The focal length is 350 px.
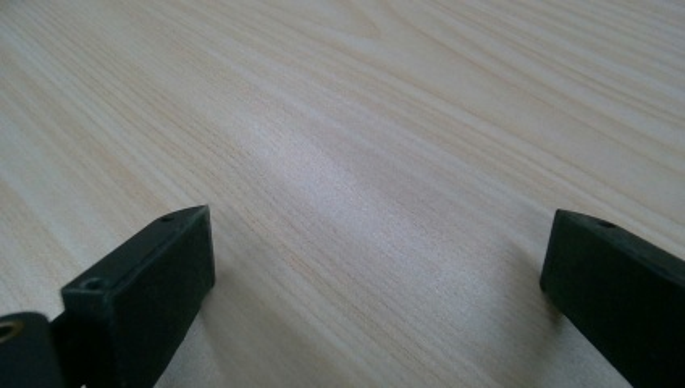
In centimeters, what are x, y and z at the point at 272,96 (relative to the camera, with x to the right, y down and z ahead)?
(-2.6, -3.6, 12.9)

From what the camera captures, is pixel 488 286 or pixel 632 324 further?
pixel 488 286

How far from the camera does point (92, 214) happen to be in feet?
0.35

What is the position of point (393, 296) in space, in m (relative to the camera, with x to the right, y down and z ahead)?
(0.014, 0.028, 0.096)

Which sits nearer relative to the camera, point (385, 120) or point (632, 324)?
point (632, 324)

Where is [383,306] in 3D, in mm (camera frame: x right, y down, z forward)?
(11, 30, 95)

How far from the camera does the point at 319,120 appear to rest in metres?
0.12

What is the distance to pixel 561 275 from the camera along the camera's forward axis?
0.257 feet

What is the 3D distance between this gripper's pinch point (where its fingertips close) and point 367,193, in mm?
7

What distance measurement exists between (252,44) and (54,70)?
7.7cm

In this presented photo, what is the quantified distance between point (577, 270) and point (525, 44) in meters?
0.11

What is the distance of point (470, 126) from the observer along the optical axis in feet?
0.40

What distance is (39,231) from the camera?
0.10 metres

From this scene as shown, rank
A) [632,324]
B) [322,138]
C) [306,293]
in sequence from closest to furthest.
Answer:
1. [632,324]
2. [306,293]
3. [322,138]

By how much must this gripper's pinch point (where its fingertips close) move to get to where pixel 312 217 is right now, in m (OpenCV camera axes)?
(-0.018, 0.001, -0.006)

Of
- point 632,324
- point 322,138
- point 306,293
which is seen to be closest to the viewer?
point 632,324

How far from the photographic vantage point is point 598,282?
0.07 meters

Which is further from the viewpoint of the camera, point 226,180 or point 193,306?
point 226,180

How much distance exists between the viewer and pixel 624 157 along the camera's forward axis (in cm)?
11.7

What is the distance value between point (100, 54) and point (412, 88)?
12.5 centimetres

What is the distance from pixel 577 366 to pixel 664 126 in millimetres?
94

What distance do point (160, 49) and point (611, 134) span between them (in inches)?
6.80

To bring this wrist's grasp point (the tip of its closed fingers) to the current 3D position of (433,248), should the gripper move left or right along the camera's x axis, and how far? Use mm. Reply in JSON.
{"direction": "right", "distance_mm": 18}

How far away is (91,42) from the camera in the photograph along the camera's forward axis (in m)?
0.14

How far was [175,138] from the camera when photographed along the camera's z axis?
12.1cm

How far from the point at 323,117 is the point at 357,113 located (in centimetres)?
1.2

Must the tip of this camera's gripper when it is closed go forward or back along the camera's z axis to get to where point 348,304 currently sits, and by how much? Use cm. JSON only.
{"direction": "back", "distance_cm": 1.8}
